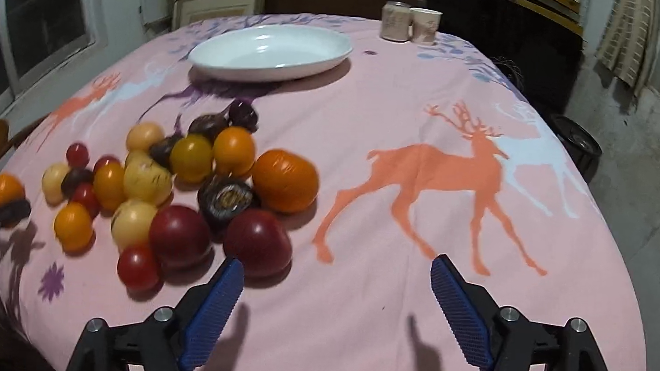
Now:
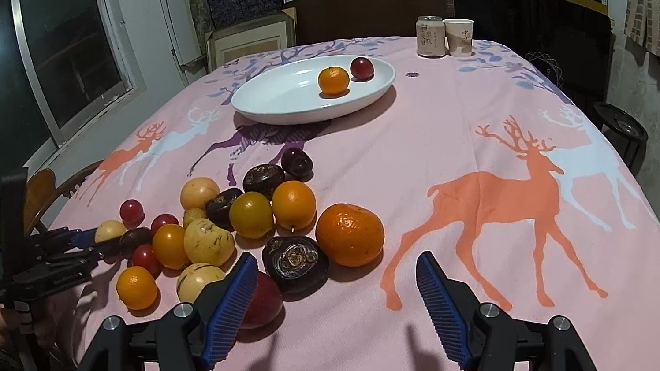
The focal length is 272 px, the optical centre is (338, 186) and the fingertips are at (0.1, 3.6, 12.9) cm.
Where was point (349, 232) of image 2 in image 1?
[284, 173]
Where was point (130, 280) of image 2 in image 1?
[68, 217]
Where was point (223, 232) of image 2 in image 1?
[163, 171]
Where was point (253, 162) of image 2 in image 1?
[201, 112]
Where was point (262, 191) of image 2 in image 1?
[206, 136]
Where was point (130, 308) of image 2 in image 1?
[65, 248]
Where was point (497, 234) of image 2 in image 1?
[435, 201]
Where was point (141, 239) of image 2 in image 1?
[83, 178]
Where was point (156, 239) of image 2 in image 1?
[97, 178]
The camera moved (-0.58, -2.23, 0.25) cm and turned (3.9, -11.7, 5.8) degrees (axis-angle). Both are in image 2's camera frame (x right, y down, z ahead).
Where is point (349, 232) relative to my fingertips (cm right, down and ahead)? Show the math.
In image 1: (284, 173)
Lens distortion: small
Without the rotation = (284, 173) rotated by (-3.9, 11.7, -5.8) degrees = (340, 194)
Parallax in y = 194 - 232 = -38 px
Pixels from centre = 194 - 186 = 8 px
Depth = (focal length * move down - pixels from centre * move ahead) / parallax = (272 * (-2.23) - 8 * 0.25) / (-38) = (-606.56 - 2) / (-38) = -608.56 / (-38) = 16.0 cm
Right of the camera = (x - centre x) * depth / focal length = (349 - 338) * 16.0 / 272 = 0.6 cm
Down from the camera = (y - centre y) * depth / focal length = (232 - 186) * 16.0 / 272 = 2.7 cm
From the fingertips = (right, down, depth) - fingertips = (0.6, 2.7, 16.0) - (0.1, 3.6, 12.9) = (0.5, -0.9, 3.1) cm
Between the fingers? no
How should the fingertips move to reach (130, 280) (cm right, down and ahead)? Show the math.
In image 1: (68, 217)
Lens distortion: too large to triangulate
Depth ≈ 15.6 cm
Right of the camera ≈ -16.2 cm
Down from the camera ≈ 7.3 cm
From the fingertips = (right, down, depth) - fingertips = (-16.2, 7.3, 15.6) - (0.1, 3.6, 12.9) = (-16.3, 3.7, 2.7) cm
Between the fingers? no
